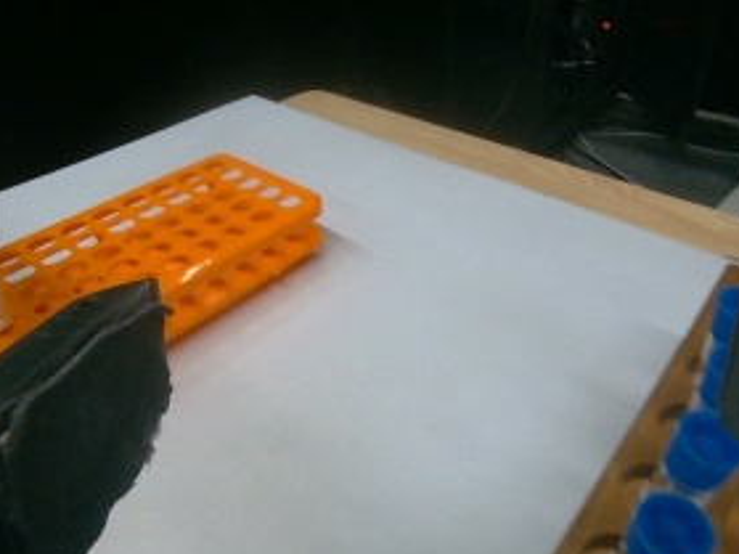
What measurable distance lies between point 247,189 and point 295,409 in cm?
17.7

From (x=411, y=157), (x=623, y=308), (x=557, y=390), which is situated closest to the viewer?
(x=557, y=390)

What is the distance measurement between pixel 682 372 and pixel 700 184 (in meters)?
1.725

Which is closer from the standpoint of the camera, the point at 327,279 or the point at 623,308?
the point at 623,308

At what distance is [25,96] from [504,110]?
115.4 centimetres

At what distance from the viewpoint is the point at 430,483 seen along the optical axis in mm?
275

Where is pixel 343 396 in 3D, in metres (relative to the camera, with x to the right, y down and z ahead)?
(-0.015, 0.066, 0.322)

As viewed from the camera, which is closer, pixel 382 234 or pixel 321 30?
pixel 382 234

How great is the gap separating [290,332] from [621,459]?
226mm

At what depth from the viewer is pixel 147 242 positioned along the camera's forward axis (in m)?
0.370

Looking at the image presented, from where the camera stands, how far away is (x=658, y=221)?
470mm

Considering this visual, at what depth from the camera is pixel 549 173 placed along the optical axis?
546mm

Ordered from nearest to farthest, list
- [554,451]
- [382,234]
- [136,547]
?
[136,547]
[554,451]
[382,234]

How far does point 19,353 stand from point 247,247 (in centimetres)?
30.2

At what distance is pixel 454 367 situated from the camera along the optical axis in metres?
0.333

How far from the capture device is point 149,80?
1.236m

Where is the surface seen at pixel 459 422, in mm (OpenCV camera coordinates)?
(47, 76, 302)

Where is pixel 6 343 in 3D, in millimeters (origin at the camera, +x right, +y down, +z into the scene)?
(-187, 34, 301)

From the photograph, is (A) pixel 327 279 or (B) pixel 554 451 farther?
(A) pixel 327 279

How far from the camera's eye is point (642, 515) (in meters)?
0.127

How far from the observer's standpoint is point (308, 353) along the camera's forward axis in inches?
13.79

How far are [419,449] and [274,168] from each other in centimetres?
34.0

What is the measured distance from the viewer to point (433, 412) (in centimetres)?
30.9
